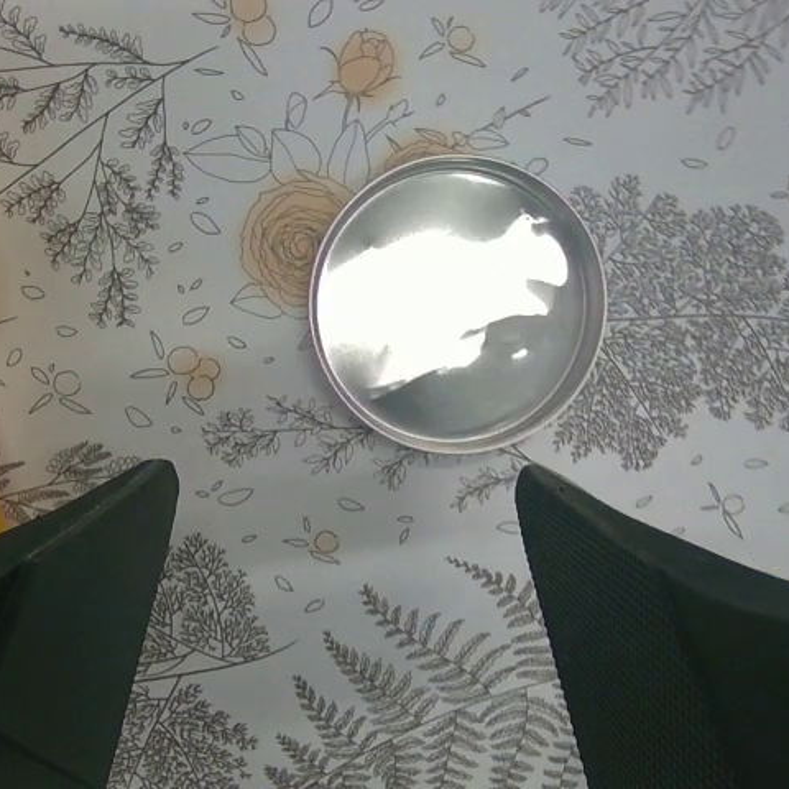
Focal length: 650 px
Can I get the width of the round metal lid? 9 centimeters.
